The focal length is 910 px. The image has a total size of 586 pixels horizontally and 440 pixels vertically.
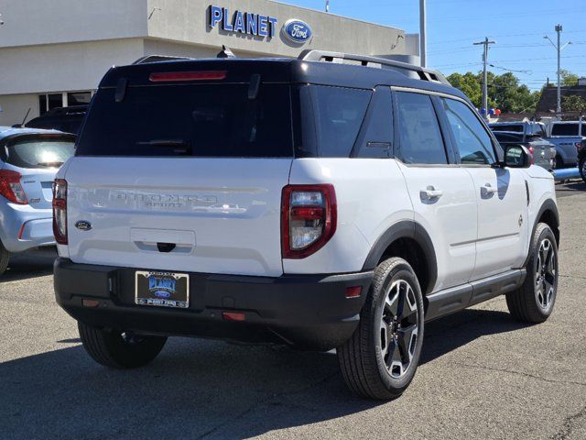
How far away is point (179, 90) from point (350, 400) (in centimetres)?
208

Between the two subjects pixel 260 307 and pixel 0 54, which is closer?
pixel 260 307

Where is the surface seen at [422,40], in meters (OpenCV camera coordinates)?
(3.76, -5.19, 26.53)

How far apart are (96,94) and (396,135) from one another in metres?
1.87

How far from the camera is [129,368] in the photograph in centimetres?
618

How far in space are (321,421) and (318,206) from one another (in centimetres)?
120

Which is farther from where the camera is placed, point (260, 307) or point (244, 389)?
point (244, 389)

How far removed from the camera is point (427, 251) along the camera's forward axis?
18.7 ft

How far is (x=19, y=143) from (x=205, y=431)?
19.7ft

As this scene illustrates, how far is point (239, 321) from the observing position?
193 inches

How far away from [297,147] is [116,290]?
1337 mm

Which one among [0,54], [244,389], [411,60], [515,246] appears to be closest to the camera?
[244,389]

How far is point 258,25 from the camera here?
33.7 meters

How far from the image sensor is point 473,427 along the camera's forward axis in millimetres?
4898

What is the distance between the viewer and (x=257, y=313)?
15.9ft

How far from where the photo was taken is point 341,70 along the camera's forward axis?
5359 mm

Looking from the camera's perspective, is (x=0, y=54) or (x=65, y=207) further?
(x=0, y=54)

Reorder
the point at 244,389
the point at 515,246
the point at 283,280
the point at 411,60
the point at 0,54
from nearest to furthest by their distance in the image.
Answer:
the point at 283,280 < the point at 244,389 < the point at 515,246 < the point at 411,60 < the point at 0,54

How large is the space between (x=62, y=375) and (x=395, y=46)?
129 ft

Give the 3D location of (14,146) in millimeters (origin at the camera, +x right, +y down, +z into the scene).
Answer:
(-3021, -799, 9906)

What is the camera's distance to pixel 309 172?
15.7ft

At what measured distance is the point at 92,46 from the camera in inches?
1224

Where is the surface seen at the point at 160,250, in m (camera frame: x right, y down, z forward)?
(-0.74, 0.17, 5.11)
